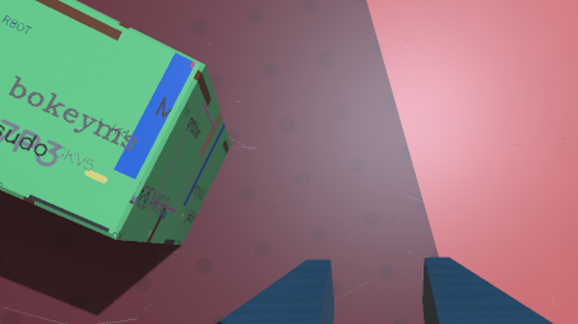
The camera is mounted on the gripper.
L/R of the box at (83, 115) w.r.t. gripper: Left.
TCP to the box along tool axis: 1.9 cm.
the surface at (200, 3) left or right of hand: Left.
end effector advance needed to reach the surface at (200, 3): 12.7 cm.
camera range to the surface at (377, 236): 19.8 cm.
